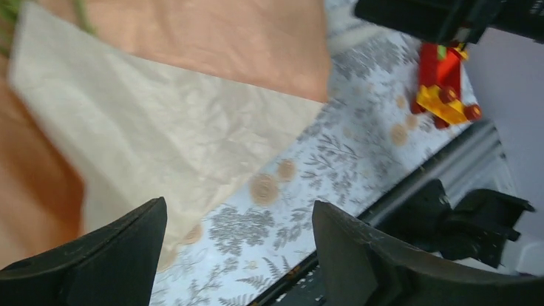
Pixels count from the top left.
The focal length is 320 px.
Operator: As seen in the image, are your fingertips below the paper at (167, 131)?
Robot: yes
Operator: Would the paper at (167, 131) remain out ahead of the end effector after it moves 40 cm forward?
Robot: no
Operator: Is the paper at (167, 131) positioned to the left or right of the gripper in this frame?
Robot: left
